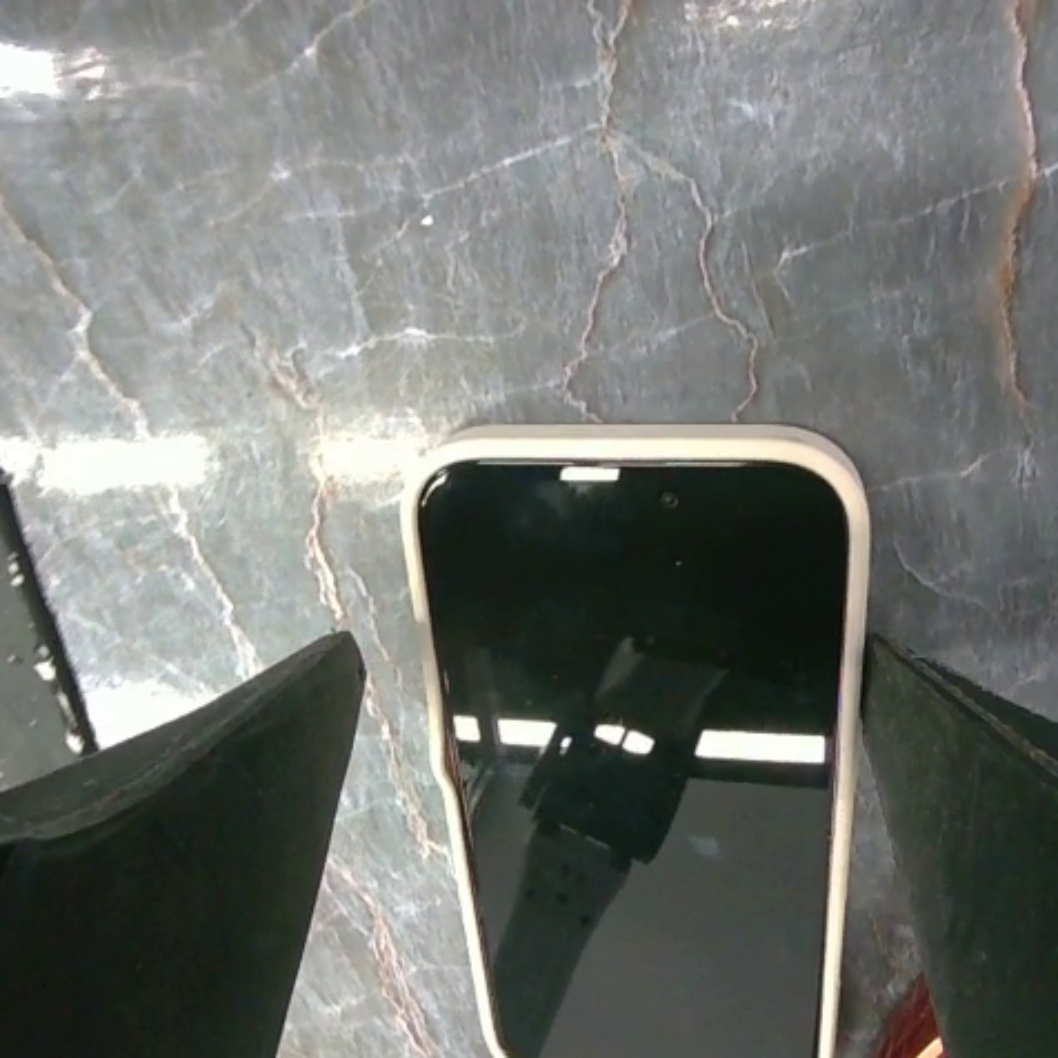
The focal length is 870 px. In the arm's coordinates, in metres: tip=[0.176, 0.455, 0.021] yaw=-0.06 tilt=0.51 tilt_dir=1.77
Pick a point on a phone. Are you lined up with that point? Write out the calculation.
Phone: pixel (639, 594)
Spot straight below the gripper: (608, 653)
Gap right in the picture ≈ 0.005 m
Gap up in the picture ≈ 0.012 m
Picture right, in the arm's axes = (cos(yaw), sin(yaw)) = (cos(-0.06), sin(-0.06)) = (0.998, -0.060)
Picture up, in the arm's axes = (-sin(yaw), cos(yaw)) = (0.060, 0.998)
Move = gap right * picture right + gap up * picture up = 0.005 * (0.998, -0.060) + 0.012 * (0.060, 0.998) = (0.006, 0.012) m
Goal = tip + move = (0.176, 0.455) + (0.006, 0.012) = (0.182, 0.467) m
Distance to move = sqrt(0.006^2 + 0.012^2) = 0.013 m
Lined up (within 0.02 m)? 0.013 < 0.02, so yes
